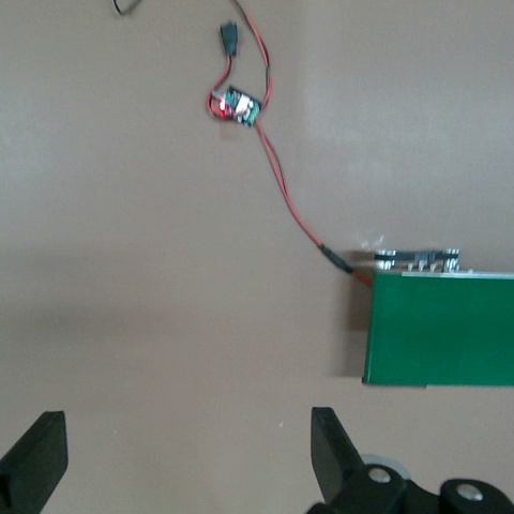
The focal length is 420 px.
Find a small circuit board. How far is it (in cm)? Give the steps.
Location: (239, 106)
Endpoints: (219, 97), (256, 116)
Span in the image = sqrt((256 - 219)**2 + (116 - 97)**2) = 42 px
Actual span ~ 5.4 cm
Distance = focal length * actual span / span in the image = 420 * 5.4 / 42 = 54.0 cm
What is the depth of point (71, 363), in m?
0.605
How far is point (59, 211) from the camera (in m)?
0.567
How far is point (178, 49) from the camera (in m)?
0.533
